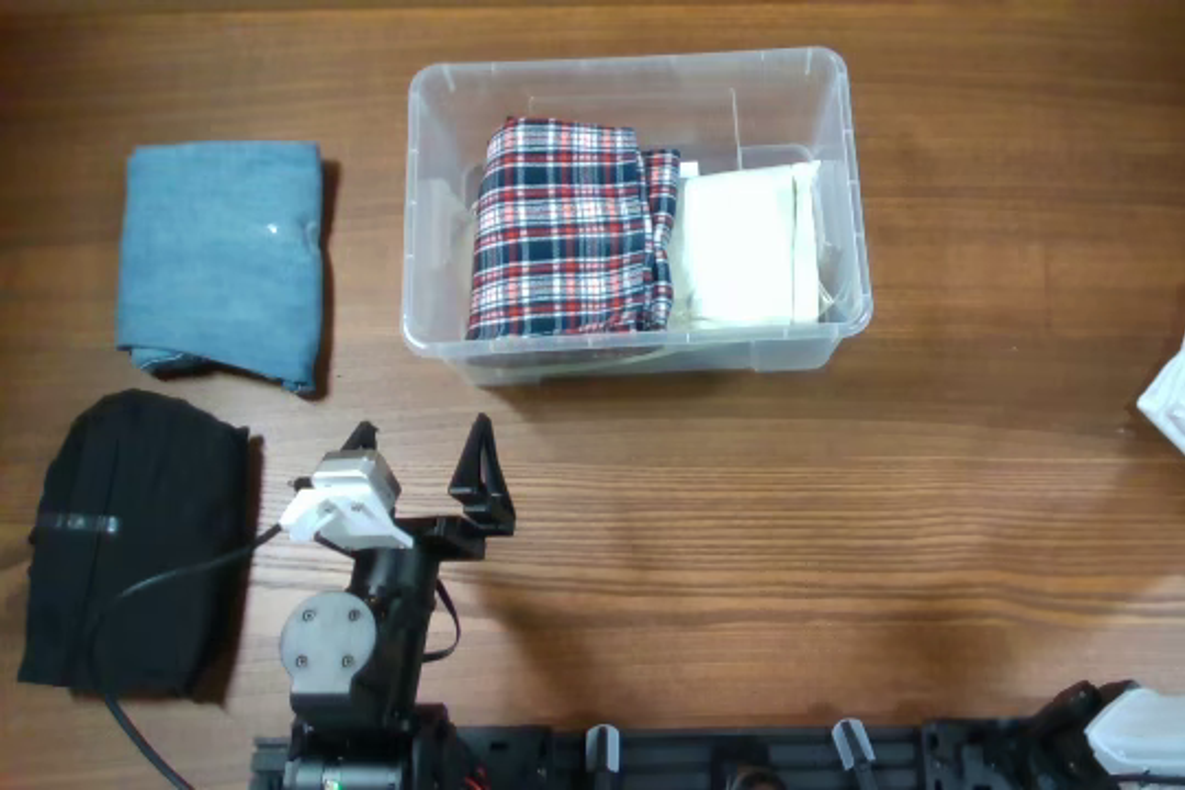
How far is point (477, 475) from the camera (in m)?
0.691
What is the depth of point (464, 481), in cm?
68.7
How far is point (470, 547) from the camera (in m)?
0.708
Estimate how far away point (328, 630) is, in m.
0.590
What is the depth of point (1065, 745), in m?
0.700
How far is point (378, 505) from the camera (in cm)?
69.4
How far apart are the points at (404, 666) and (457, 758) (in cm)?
10.5
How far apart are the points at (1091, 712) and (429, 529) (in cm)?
47.5
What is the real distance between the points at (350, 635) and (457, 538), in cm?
11.7
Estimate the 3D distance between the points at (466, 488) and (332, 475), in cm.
11.5
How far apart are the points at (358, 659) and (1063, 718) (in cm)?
48.4
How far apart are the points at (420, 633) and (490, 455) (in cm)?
13.5
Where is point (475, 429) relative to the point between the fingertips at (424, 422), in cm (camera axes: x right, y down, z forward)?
4.5, 0.4, -2.9
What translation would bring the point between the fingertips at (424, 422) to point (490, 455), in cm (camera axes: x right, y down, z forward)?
5.4, 2.4, -1.9
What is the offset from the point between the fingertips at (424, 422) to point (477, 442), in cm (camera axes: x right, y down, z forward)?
4.8, 1.3, -3.8
